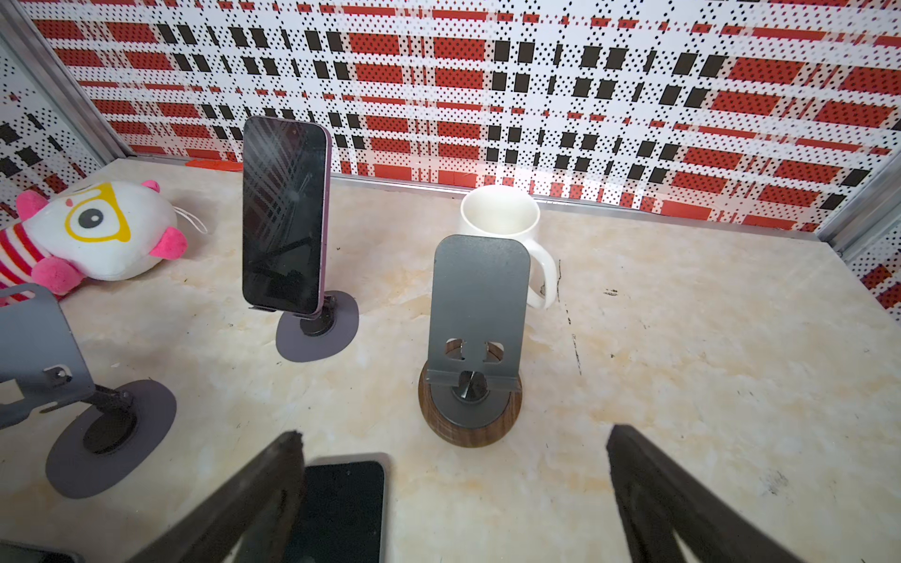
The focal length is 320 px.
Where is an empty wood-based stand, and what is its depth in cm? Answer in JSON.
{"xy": [470, 341], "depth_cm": 22.9}
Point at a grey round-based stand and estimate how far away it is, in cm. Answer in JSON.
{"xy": [317, 336], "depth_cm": 32.2}
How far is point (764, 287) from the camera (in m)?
0.371
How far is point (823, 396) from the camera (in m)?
0.287
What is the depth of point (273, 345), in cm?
31.7
